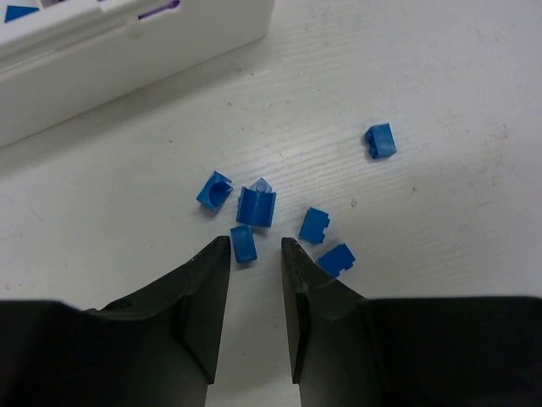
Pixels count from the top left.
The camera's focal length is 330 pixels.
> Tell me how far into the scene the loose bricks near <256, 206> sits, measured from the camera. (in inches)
5.9 in
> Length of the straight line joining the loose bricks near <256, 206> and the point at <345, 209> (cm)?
4.8 cm
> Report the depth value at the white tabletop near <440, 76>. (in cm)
18.3 cm
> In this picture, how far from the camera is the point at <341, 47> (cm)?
18.3 cm
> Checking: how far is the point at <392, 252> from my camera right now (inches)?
6.5 in
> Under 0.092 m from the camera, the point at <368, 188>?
no
